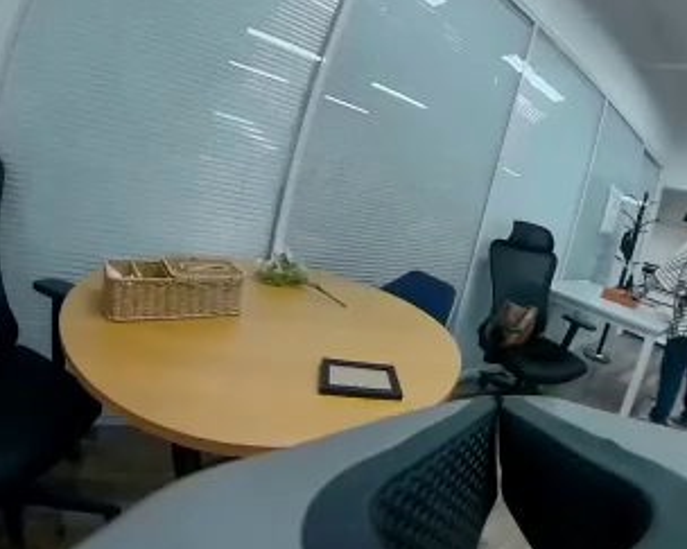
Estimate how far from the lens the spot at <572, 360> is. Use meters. 1.54 m
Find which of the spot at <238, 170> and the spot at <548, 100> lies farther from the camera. The spot at <548, 100>
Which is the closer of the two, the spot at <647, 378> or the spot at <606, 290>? The spot at <606, 290>
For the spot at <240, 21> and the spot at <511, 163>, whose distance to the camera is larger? The spot at <511, 163>
